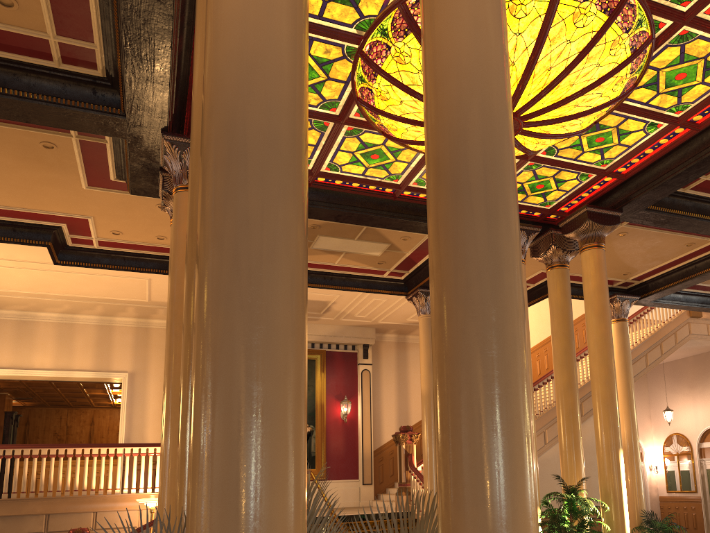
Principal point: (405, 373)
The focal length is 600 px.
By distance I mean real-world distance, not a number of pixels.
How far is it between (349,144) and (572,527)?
555 cm

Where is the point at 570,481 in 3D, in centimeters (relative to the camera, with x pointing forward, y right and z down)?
(891, 250, 159)

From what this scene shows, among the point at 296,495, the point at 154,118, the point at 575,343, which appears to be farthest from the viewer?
the point at 575,343

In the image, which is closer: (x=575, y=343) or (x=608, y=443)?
(x=608, y=443)

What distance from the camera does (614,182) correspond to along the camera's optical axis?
8526 mm

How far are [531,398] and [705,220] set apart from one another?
154 inches

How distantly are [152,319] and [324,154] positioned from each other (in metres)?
9.15

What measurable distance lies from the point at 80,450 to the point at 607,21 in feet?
32.9

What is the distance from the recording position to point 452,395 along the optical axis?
2.08 metres

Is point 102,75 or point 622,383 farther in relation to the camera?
point 622,383

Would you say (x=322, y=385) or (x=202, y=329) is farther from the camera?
(x=322, y=385)

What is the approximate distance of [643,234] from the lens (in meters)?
10.5

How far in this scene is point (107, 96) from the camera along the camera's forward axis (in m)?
6.13

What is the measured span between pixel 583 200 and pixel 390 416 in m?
9.22

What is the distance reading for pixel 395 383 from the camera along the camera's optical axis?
676 inches

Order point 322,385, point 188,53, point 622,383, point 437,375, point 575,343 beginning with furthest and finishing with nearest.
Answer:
point 575,343 → point 322,385 → point 622,383 → point 188,53 → point 437,375

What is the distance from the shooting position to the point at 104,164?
7630mm

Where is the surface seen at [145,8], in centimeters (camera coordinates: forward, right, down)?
(481, -209, -291)

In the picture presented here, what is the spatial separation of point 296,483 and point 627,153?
7.51 m

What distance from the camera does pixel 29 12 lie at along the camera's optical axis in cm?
519

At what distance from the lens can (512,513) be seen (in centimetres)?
197

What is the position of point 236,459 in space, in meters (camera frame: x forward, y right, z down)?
(1.68, -0.46, 0.24)

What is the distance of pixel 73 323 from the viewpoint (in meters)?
14.3
